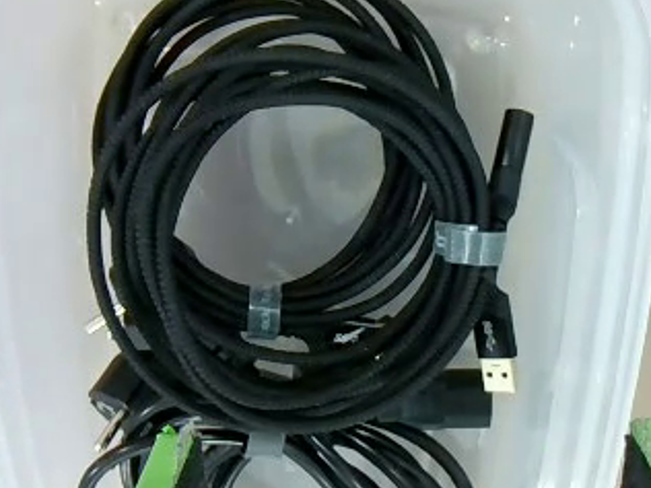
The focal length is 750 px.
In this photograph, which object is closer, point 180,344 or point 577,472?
point 577,472

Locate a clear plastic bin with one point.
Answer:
(625, 192)

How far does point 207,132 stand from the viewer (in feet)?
0.702

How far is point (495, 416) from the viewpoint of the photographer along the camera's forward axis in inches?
12.21

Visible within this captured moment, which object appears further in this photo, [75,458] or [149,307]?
[75,458]

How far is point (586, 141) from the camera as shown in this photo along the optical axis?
0.189 m

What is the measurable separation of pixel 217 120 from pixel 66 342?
12.8 cm

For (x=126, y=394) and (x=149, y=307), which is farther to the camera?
(x=126, y=394)

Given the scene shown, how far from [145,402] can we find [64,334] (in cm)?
4.5

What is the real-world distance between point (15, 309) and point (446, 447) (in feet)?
0.573

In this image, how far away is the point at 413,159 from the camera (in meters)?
0.218

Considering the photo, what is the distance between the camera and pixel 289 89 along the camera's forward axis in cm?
20.7

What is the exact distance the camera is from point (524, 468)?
0.319 metres

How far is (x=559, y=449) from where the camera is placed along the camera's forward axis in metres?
0.204

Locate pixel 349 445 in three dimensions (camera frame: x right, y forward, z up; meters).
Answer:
(0.008, 0.280, -0.077)

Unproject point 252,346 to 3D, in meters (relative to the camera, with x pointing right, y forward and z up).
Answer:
(-0.024, 0.239, -0.033)

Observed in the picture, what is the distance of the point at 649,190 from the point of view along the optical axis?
0.161m

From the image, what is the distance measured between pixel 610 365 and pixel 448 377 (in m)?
0.102
